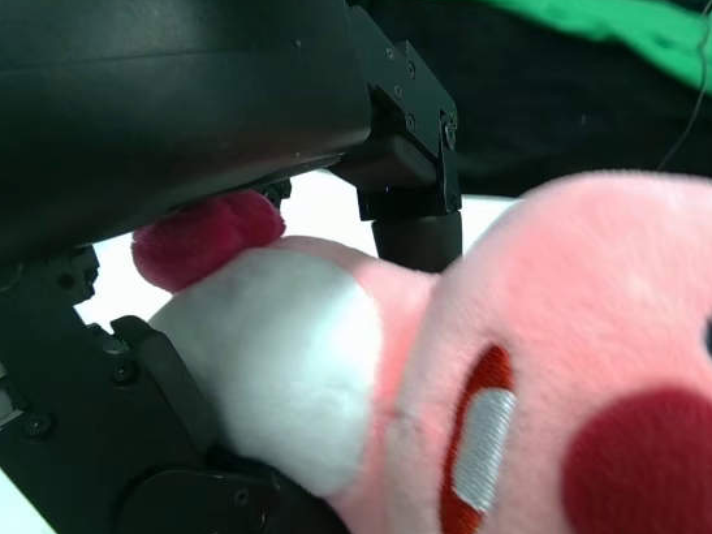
lens-to-spot at (205, 162) distance:
7.0cm.
d(the spot at (205, 162), the spot at (74, 192)):
1.6cm.
the spot at (74, 192)-to-spot at (247, 263) depth gap:
4.3cm.
